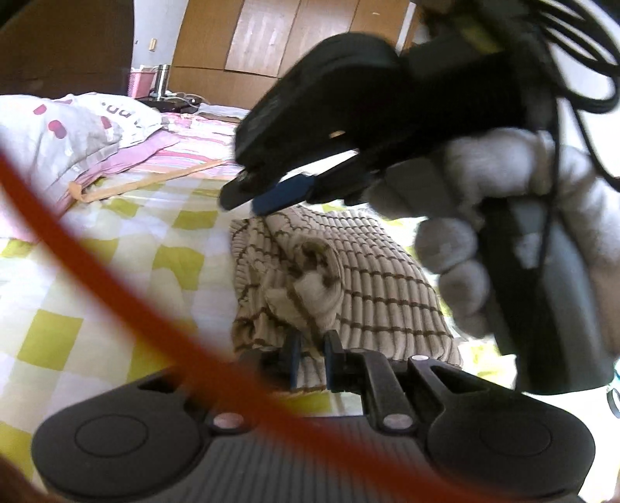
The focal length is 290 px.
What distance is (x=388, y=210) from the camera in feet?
0.419

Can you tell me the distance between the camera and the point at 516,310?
81mm

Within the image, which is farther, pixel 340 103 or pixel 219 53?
pixel 219 53

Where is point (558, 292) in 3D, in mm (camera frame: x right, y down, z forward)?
(80, 8, 69)

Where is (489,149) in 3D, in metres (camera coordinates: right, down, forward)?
(0.055, -0.037, 0.072)

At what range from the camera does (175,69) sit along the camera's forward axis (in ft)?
5.322

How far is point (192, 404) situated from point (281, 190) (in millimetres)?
155

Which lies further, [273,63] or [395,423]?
[273,63]

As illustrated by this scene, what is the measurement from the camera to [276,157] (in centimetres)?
12.3

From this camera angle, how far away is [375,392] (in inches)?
2.83

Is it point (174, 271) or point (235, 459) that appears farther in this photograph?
point (174, 271)

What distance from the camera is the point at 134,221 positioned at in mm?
291

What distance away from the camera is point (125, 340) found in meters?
0.183

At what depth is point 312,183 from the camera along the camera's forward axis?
176mm

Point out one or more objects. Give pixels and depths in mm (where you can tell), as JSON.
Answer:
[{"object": "green-and-white checked sheet", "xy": [116, 240], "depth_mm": 261}, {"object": "red cord", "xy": [128, 306]}]

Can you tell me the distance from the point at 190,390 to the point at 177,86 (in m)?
2.388

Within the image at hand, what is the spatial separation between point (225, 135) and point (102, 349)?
0.930 m

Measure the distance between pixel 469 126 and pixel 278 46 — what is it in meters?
2.254
